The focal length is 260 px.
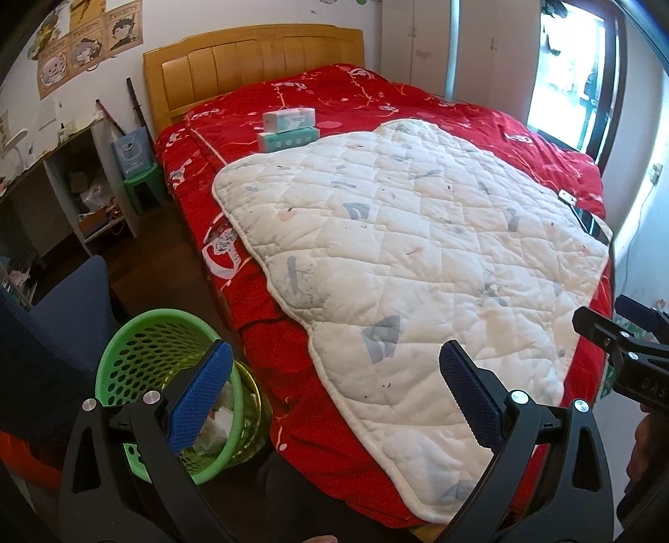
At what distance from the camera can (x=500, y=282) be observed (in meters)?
0.271

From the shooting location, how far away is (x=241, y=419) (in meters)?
0.256

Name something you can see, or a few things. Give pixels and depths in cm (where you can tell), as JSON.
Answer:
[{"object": "bed", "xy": [418, 96], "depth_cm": 127.7}, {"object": "perforated waste basket", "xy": [167, 376]}]

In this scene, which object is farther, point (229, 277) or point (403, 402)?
point (229, 277)

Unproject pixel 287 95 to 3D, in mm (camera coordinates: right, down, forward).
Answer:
(-276, -984, 1200)

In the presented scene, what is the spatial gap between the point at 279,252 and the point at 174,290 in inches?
35.34

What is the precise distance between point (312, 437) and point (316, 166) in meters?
0.464

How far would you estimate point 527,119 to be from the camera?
1255mm

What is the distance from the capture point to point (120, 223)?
1117 millimetres

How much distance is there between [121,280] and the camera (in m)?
0.980

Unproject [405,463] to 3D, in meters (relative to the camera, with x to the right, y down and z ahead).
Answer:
(0.056, 0.158, 0.161)

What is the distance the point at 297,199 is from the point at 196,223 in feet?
0.970

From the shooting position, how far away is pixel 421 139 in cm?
69.4

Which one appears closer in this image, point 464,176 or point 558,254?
point 558,254

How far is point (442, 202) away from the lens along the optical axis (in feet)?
1.377

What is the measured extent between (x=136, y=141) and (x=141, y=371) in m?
1.513

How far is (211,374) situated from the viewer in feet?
0.289
